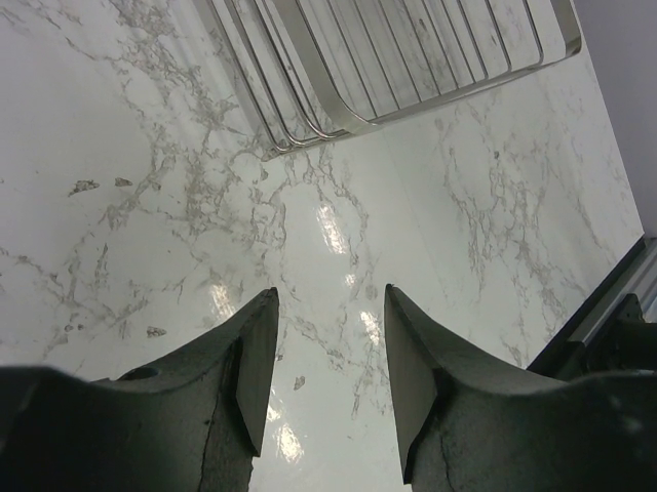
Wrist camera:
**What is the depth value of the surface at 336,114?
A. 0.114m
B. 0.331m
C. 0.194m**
C

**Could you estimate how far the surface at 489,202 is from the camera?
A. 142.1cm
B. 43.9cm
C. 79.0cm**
B

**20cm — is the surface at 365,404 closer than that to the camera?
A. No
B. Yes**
A

